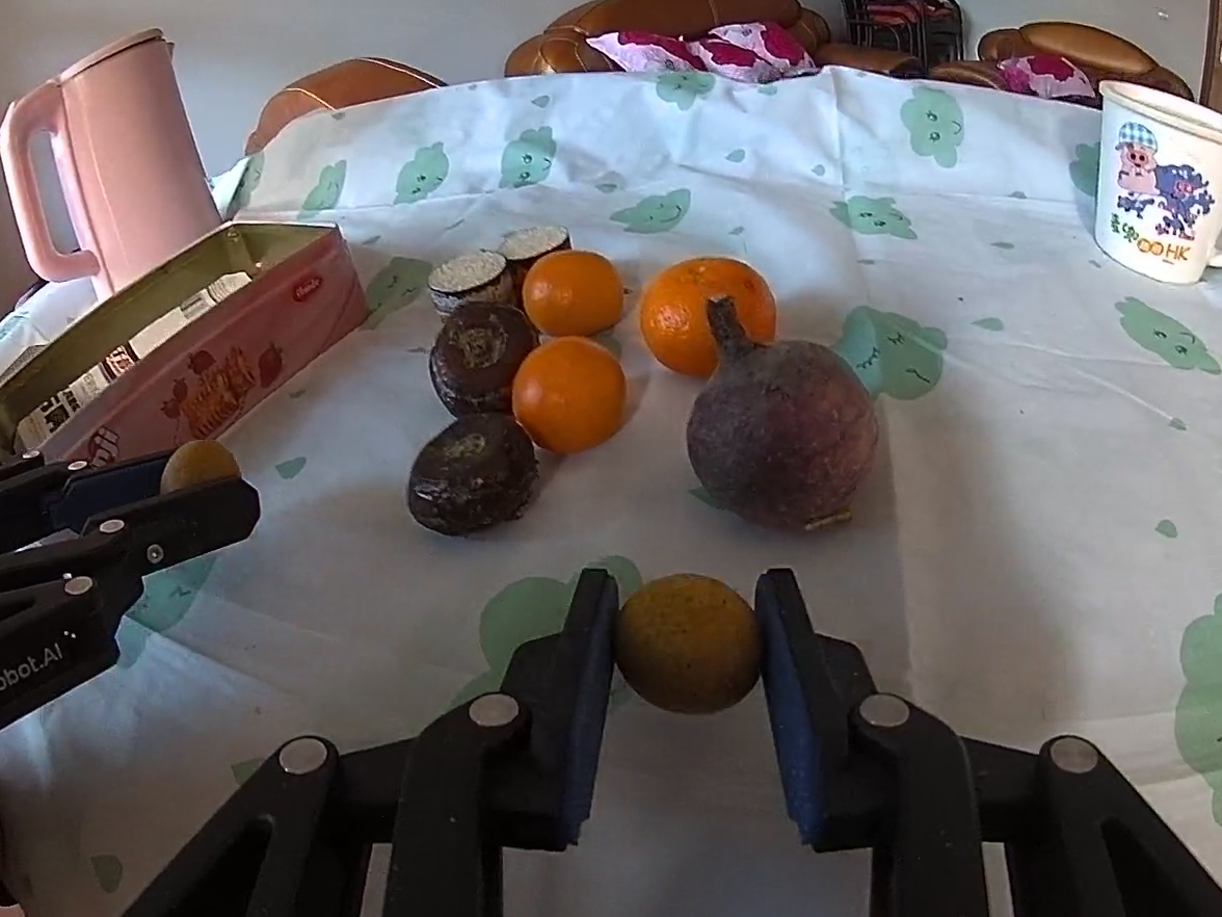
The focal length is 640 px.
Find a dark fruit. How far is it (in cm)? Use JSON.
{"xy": [779, 433], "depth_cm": 14.3}
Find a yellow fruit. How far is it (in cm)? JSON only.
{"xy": [687, 639], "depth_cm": 10.0}
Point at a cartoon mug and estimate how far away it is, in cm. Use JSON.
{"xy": [1172, 160], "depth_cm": 23.2}
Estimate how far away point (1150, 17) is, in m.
2.44
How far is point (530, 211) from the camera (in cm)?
36.4
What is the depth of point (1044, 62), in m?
2.65
